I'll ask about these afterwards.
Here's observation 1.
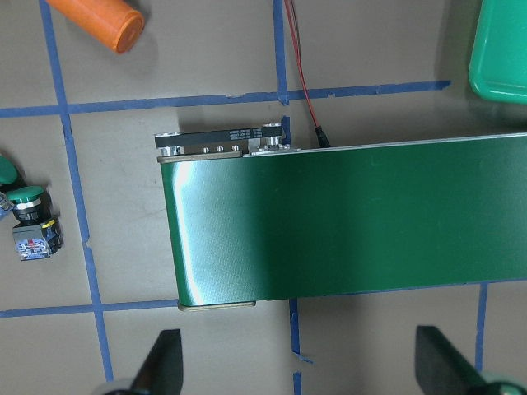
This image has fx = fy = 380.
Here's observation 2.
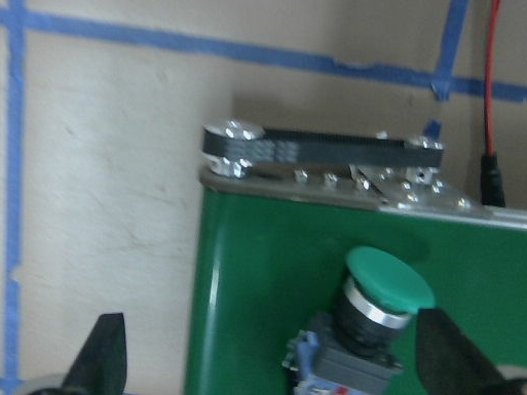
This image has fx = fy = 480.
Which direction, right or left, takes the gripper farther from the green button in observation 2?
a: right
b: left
b
